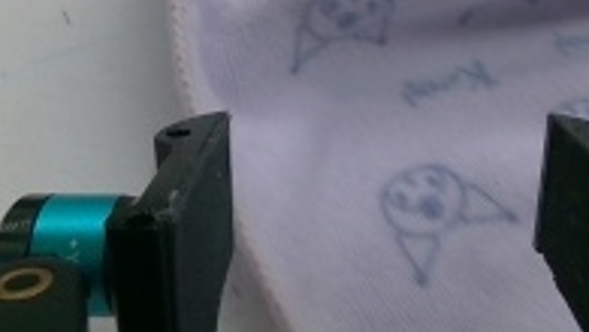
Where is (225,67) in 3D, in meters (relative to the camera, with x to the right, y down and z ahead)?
(-0.015, -0.022, 0.145)

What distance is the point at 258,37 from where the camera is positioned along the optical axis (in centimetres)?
14.8

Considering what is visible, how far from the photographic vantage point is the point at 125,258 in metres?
0.07

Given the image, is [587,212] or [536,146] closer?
[587,212]

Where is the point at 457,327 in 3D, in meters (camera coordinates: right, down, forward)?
(0.034, 0.033, 0.135)

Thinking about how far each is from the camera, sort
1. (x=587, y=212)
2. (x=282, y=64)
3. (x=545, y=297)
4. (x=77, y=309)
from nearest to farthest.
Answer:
(x=77, y=309), (x=587, y=212), (x=545, y=297), (x=282, y=64)

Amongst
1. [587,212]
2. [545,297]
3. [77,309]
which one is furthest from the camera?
[545,297]

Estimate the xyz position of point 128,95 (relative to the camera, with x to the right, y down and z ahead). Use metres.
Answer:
(-0.040, -0.017, 0.161)

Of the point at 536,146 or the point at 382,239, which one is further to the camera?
the point at 536,146

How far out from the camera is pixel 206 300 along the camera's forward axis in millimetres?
85

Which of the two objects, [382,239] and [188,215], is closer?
[188,215]

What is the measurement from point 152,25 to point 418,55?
7.1 centimetres

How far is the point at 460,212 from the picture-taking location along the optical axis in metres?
0.14

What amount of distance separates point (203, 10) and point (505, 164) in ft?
0.26

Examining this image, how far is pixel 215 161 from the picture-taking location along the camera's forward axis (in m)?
0.09

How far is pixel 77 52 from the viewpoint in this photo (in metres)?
0.17

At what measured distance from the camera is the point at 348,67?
16.3 centimetres

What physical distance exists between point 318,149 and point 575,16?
0.09 m

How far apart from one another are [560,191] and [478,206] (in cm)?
5.2

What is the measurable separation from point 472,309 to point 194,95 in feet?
0.24

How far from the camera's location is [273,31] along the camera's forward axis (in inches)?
5.89

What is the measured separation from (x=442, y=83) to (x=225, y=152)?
89mm

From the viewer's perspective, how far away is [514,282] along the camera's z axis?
13.2 centimetres
